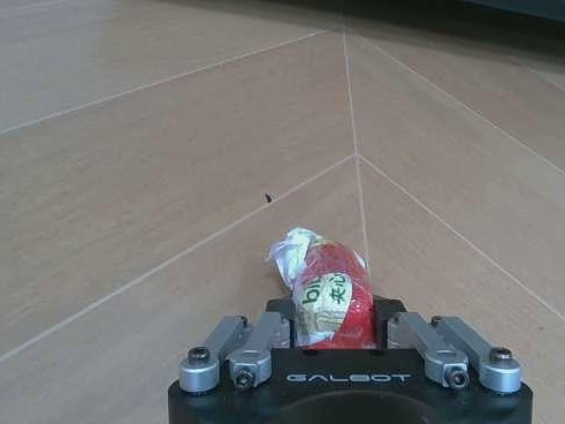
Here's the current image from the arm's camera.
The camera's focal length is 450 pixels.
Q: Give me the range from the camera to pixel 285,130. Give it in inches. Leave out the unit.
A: 13.3
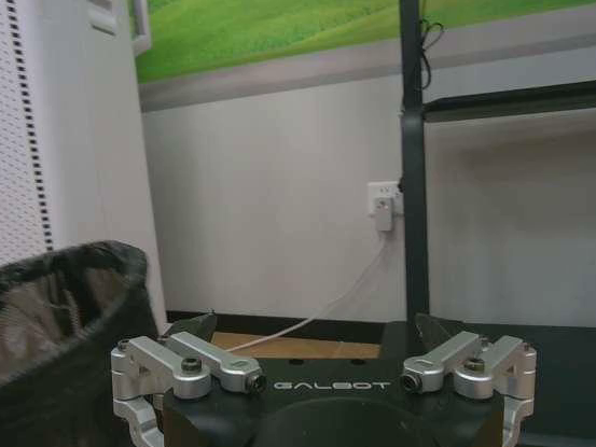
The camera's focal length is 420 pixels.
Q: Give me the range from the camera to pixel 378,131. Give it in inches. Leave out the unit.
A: 41.4
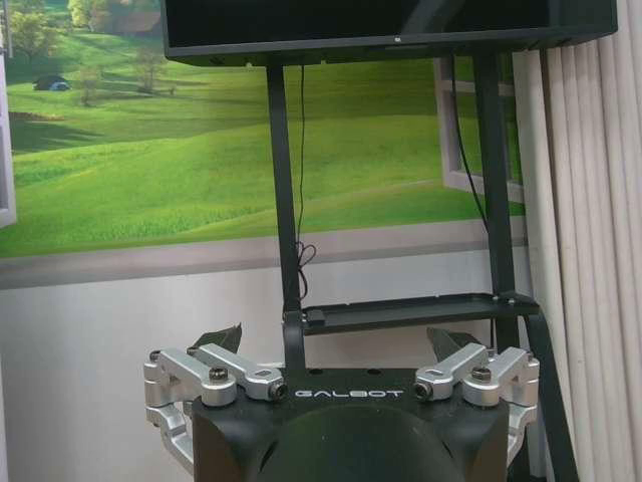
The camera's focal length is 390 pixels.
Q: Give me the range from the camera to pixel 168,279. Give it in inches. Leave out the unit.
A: 41.7
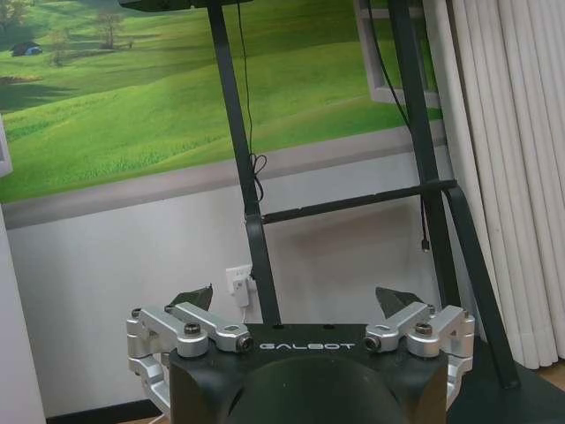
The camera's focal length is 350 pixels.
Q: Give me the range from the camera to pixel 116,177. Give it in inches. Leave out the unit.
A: 43.2
